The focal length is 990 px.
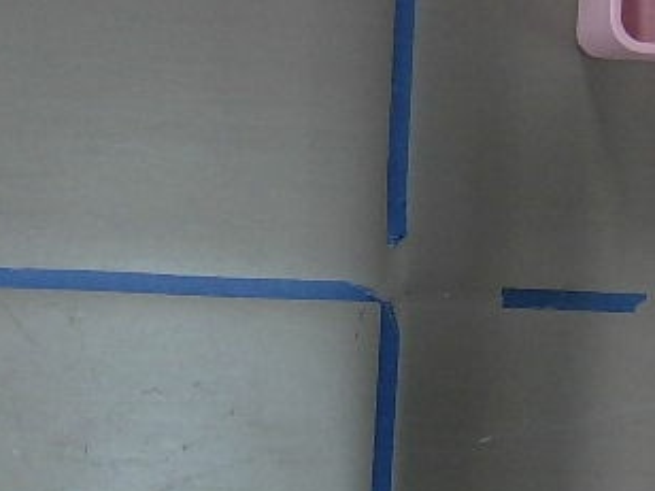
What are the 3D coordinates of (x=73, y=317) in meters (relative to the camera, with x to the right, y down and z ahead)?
(-0.127, 0.036, 0.504)

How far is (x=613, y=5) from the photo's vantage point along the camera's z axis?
0.397 metres

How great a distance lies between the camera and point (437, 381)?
0.502 m

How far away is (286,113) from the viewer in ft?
1.614

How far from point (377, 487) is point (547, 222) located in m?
0.162

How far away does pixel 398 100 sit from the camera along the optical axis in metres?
0.490

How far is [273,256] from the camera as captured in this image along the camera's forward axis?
0.499 m

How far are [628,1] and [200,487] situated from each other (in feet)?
1.075

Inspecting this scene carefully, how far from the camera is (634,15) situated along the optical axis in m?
0.484

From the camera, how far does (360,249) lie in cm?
49.7

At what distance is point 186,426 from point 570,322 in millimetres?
203

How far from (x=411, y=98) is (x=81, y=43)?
163 mm

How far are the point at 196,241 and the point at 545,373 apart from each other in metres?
0.189

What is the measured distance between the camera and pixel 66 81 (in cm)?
49.4

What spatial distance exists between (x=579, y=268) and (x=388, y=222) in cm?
10.0

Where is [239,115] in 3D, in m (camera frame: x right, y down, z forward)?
(-0.043, -0.064, 0.493)

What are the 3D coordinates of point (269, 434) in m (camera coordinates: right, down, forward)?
(-0.030, 0.097, 0.507)

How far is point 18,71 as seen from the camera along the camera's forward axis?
494 mm
